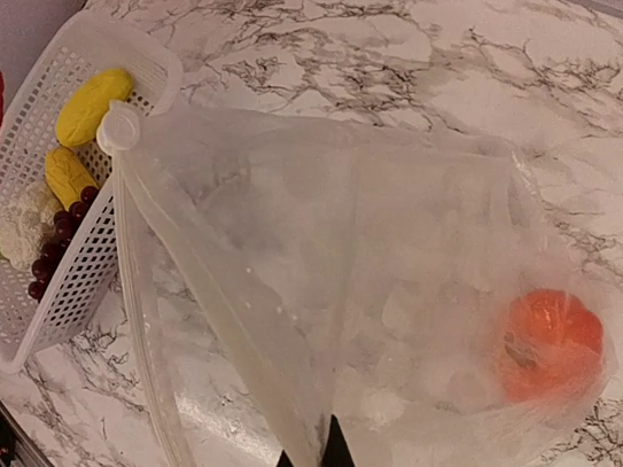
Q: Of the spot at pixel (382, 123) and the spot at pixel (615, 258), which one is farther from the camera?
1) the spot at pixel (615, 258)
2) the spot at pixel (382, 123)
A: 2)
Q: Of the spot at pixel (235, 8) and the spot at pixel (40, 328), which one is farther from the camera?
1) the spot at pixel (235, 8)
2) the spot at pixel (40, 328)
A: 1)
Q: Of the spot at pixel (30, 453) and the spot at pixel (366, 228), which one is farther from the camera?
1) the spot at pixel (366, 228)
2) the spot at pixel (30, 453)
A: 2)
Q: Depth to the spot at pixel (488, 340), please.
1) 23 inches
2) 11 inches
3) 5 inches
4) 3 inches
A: 2)
